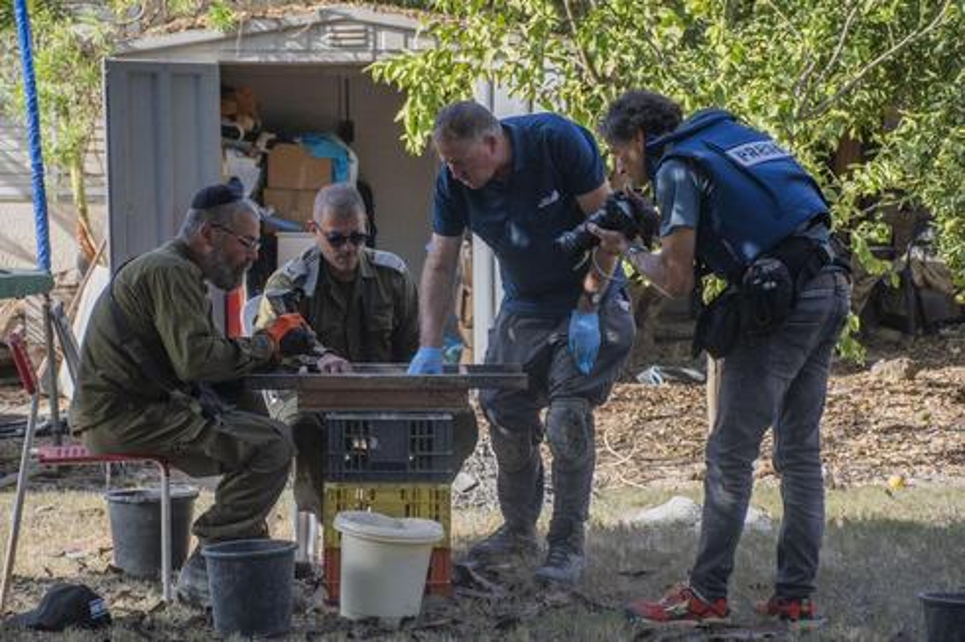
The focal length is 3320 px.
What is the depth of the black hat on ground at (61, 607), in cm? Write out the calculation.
Opposite edges: (12, 620), (109, 613)
Actual span ≈ 33.3 cm
Span in the image = sqrt((109 - 12)^2 + (620 - 613)^2) = 97 px
Distance = focal length * actual span / span in the image = 3320 * 33.3 / 97 = 1139.8 cm
